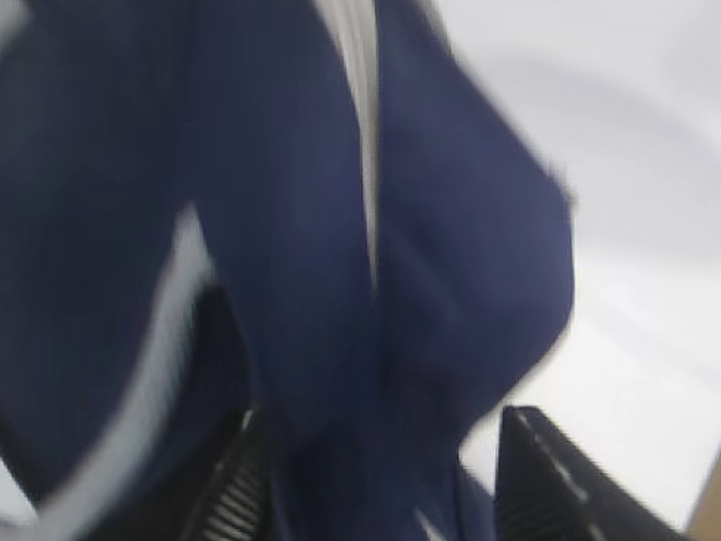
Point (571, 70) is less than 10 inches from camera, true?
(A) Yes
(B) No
B
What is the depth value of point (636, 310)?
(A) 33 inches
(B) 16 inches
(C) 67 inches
B
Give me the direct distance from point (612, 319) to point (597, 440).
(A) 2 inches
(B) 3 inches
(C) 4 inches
B
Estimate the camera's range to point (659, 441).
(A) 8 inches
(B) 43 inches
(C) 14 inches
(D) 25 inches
C
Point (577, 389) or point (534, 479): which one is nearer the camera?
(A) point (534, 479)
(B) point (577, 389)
A
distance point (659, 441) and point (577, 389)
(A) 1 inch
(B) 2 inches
B
